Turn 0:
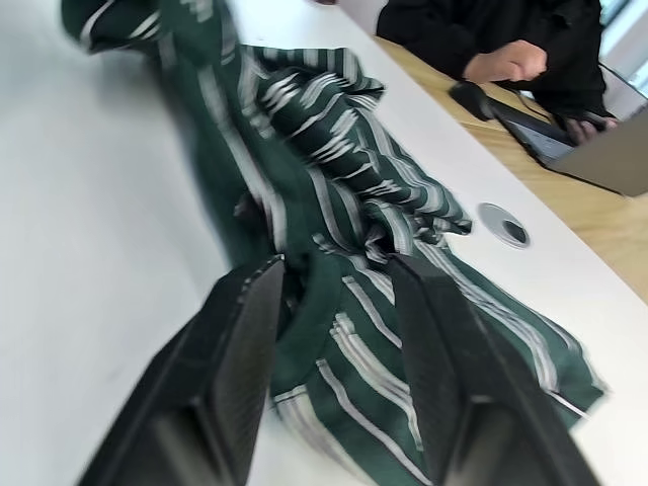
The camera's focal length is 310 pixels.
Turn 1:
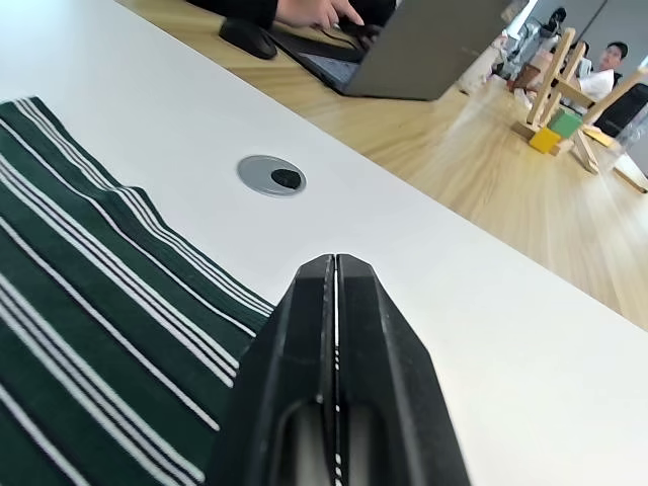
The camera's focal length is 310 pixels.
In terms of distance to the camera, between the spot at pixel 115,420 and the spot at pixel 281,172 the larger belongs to the spot at pixel 281,172.
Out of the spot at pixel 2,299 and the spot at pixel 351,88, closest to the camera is the spot at pixel 2,299.
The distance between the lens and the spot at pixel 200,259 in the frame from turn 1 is 16.8 cm.
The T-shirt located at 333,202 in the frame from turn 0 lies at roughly 20.0 cm from the camera.
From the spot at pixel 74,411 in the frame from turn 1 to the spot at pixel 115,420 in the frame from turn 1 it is 1.5 cm.
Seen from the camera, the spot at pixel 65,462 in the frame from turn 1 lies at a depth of 10.4 cm.
